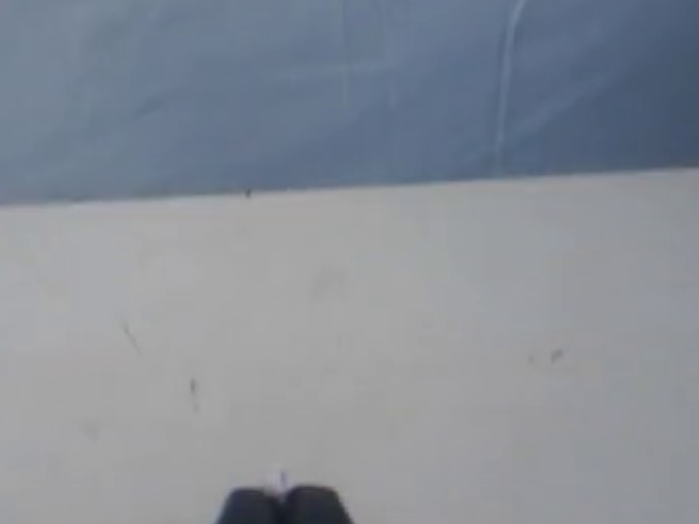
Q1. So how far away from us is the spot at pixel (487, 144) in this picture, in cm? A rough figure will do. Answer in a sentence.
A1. Relative to the camera, the spot at pixel (487, 144) sits at a depth of 86 centimetres.

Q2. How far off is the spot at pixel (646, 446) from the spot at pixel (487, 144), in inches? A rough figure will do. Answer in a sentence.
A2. The vector from the spot at pixel (487, 144) to the spot at pixel (646, 446) has a length of 16 inches.

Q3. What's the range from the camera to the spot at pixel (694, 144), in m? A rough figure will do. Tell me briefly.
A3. The spot at pixel (694, 144) sits 0.86 metres from the camera.

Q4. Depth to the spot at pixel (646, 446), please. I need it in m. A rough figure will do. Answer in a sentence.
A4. Measured from the camera, the spot at pixel (646, 446) is 0.49 metres away.

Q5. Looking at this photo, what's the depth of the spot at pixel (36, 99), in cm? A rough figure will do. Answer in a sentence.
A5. The camera sees the spot at pixel (36, 99) at a depth of 83 centimetres.

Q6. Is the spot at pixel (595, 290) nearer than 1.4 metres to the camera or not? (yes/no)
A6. yes

